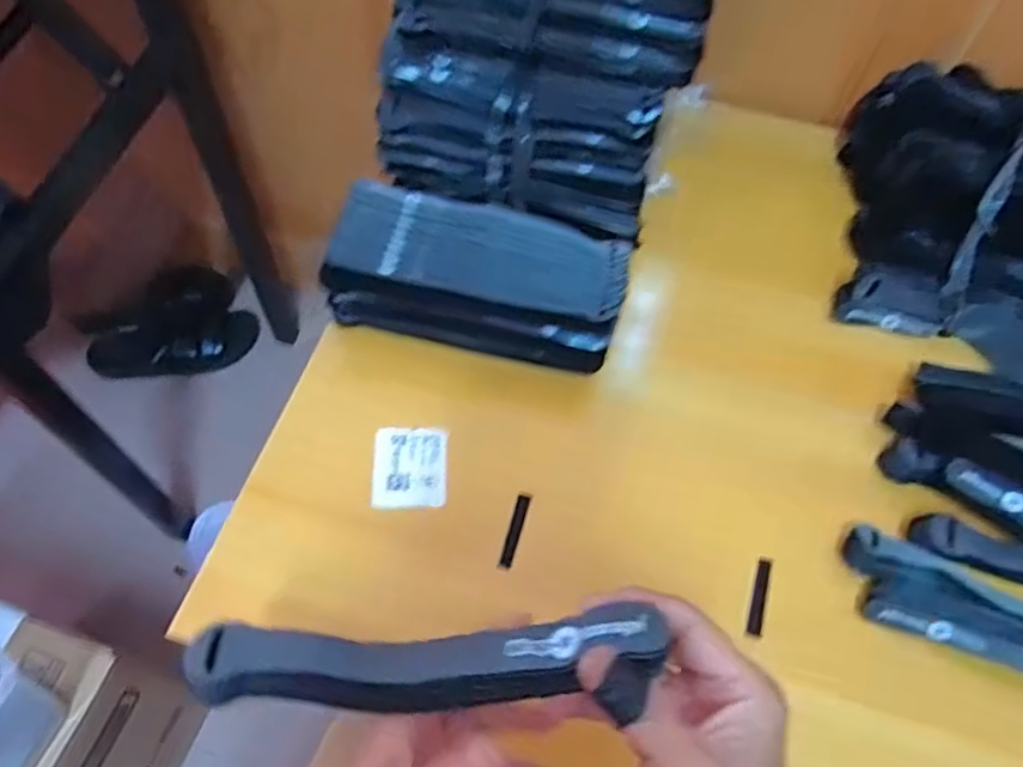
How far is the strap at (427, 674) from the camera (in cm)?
27.5
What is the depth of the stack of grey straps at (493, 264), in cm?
49.9
